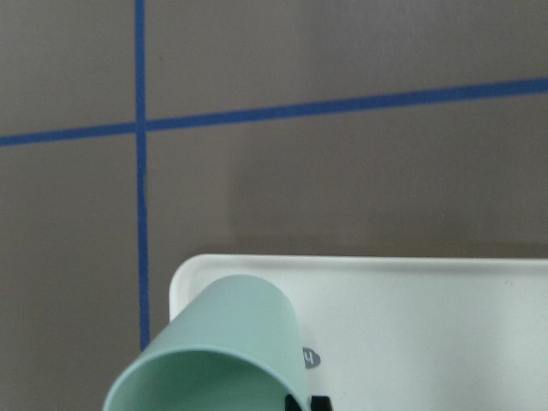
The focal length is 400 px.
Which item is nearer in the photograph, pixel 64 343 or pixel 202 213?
pixel 202 213

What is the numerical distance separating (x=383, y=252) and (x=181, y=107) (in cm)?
19.7

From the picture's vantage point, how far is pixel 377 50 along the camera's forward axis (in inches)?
11.09

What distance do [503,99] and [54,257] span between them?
0.39m

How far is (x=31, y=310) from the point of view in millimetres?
379

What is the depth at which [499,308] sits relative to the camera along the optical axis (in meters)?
0.26

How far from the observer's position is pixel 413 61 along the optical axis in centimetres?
27.5

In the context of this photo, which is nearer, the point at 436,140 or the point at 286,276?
the point at 436,140

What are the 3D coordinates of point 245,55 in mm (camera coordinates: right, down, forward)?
(-23, -117, 311)

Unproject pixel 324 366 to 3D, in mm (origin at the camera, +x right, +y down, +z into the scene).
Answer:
(37, 121, 294)

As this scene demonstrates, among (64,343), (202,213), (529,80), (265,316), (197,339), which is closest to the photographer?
(197,339)

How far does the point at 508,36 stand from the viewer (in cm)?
25.8

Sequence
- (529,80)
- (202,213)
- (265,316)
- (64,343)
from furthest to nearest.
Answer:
(64,343)
(202,213)
(529,80)
(265,316)

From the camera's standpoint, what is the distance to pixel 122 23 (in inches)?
13.51

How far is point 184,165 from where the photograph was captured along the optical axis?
32.8cm

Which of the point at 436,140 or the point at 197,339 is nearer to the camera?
the point at 197,339

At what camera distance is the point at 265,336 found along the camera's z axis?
0.556 feet

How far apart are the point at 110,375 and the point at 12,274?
0.14 m

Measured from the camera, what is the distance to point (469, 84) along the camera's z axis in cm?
26.5

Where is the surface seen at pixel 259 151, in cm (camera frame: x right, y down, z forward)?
(-1.1, -4.1, 30.8)

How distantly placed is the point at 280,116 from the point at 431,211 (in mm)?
130

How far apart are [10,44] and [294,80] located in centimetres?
28.9
